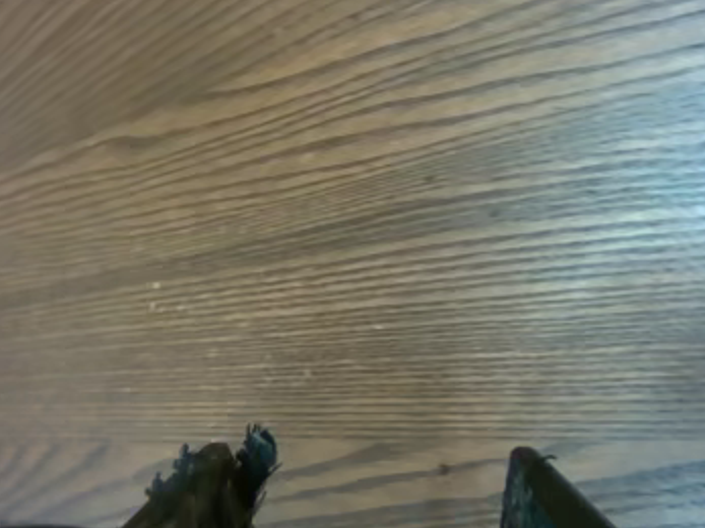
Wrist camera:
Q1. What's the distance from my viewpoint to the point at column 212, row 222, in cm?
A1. About 30.9 centimetres.

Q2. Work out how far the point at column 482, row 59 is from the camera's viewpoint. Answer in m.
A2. About 0.230 metres.

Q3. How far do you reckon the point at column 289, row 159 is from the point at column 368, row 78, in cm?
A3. About 5.0 centimetres.

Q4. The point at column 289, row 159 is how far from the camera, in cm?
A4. About 28.1 centimetres.

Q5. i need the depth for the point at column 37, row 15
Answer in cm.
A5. About 37.5 centimetres.

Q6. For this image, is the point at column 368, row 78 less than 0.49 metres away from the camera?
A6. Yes.

